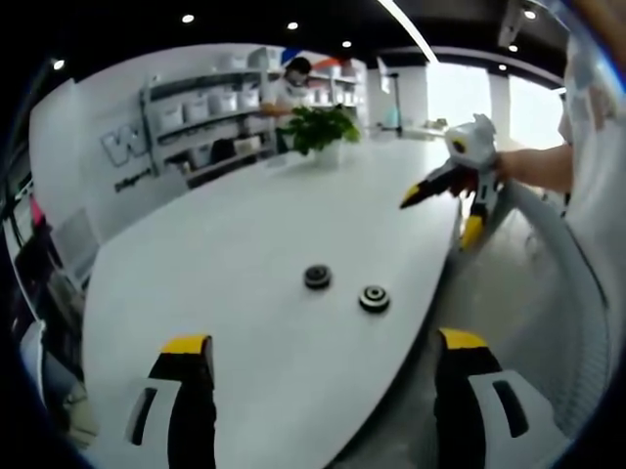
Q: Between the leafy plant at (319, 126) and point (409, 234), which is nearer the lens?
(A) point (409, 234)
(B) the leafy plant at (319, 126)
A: (A)
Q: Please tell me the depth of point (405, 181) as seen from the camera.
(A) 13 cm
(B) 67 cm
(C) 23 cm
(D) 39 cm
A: (B)
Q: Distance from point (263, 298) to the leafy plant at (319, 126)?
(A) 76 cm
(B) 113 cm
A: (A)
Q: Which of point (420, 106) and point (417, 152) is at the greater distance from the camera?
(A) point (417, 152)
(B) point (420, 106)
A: (B)
